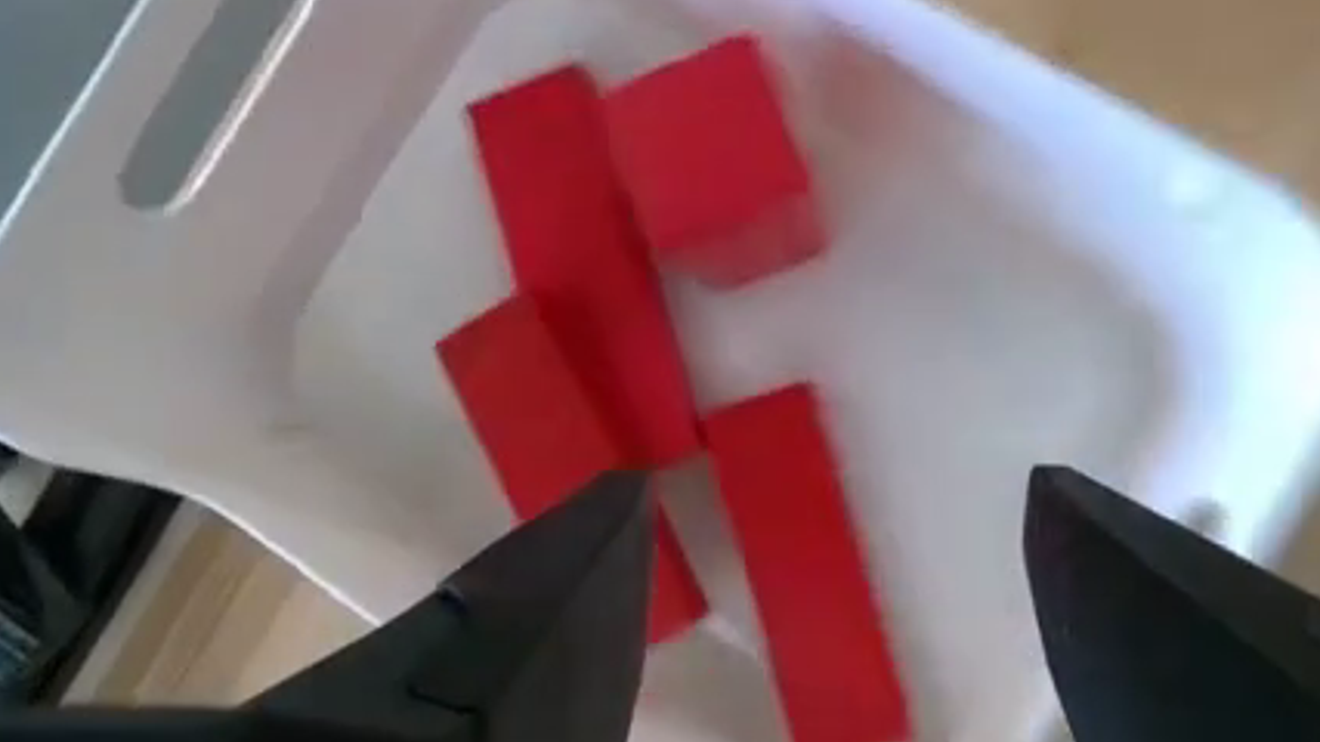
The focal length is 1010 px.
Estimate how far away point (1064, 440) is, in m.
0.218
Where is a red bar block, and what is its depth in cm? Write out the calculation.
Location: (582, 267)
Endpoints: (523, 84), (648, 466)
Size in pixels = √((648 − 523)² + (466 − 84)²) = 402 px
Real size ≈ 8.9 cm
Distance from the camera = focal length × real size / size in pixels = 1010 × 8.9 / 402 = 22.4 cm
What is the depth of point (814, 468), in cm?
21.0
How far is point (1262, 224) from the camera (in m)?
0.145
